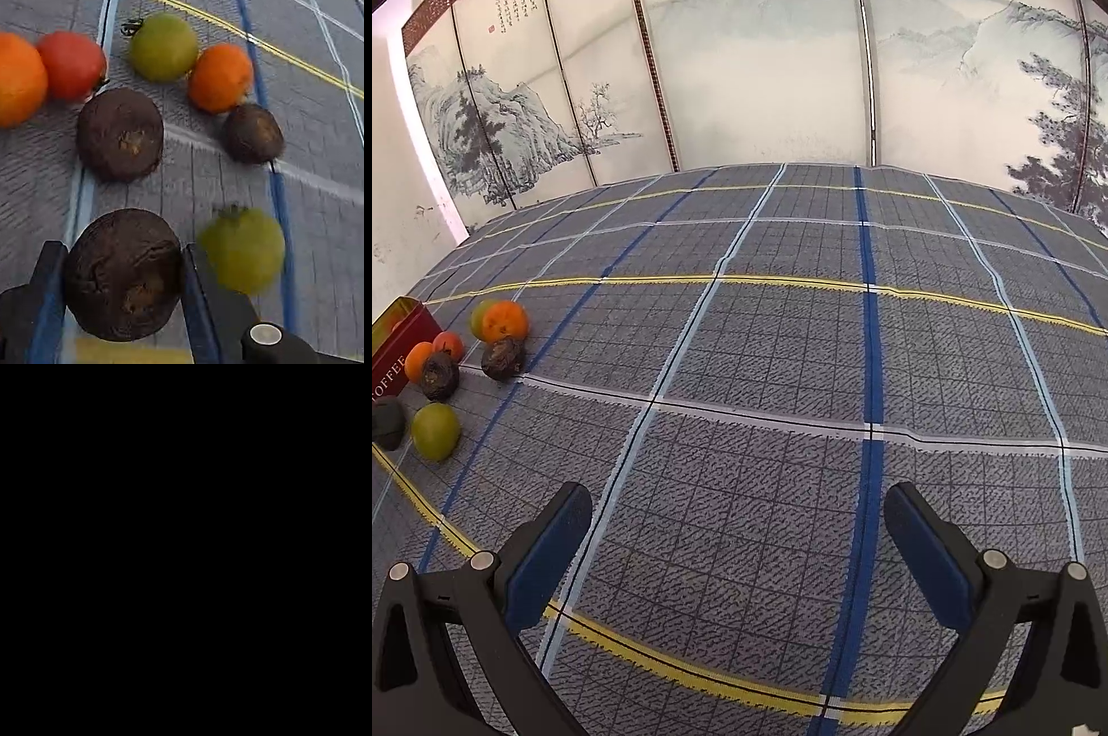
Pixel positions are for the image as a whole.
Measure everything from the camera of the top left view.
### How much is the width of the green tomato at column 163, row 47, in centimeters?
I'd say 3.7 cm.

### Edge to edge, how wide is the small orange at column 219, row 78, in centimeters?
Looks like 3.0 cm.

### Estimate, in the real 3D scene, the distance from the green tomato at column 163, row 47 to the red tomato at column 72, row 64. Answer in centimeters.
The distance is about 4.9 cm.

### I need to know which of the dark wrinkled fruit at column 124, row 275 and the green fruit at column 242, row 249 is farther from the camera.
The farther one is the green fruit.

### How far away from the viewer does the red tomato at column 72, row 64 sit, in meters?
It's 0.168 m away.

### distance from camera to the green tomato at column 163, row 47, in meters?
Depth: 0.193 m.

